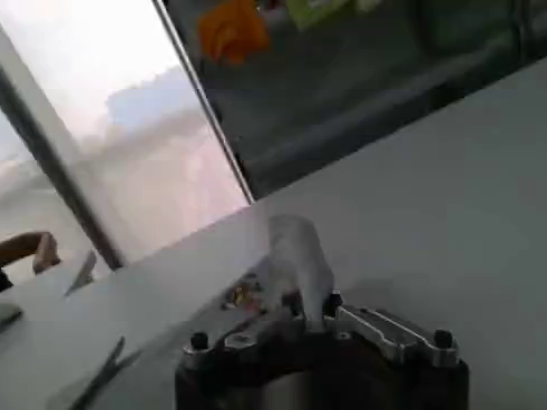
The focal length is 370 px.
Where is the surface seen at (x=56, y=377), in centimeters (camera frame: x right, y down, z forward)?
(-22.5, 17.9, 38.5)

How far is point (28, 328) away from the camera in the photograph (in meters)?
0.534

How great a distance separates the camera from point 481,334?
21.9cm

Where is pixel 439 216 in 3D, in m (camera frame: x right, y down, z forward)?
(0.163, 0.011, 0.352)

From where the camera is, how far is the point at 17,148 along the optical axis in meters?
1.544

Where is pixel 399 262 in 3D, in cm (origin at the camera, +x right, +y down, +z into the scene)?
(11.0, 5.0, 31.5)

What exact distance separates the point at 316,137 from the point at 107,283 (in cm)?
75.0

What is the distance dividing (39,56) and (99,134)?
1.144 feet

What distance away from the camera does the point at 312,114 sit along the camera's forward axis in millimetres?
1363

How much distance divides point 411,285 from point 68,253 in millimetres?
1773

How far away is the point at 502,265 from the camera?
26.1cm

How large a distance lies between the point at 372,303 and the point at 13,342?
0.500m

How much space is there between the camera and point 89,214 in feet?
5.413

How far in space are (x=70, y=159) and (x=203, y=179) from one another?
1.817ft

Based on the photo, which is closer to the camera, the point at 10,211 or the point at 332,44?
the point at 332,44

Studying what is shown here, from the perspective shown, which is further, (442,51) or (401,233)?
(442,51)

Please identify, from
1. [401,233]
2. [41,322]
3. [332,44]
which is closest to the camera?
[401,233]

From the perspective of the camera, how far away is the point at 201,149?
65.03 inches

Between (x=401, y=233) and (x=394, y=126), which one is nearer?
(x=401, y=233)

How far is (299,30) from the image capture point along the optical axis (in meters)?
1.035

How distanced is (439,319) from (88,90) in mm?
1626

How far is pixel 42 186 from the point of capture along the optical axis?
1.604 metres

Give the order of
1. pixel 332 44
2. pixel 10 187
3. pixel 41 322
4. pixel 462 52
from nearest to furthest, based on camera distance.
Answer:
pixel 41 322
pixel 462 52
pixel 332 44
pixel 10 187
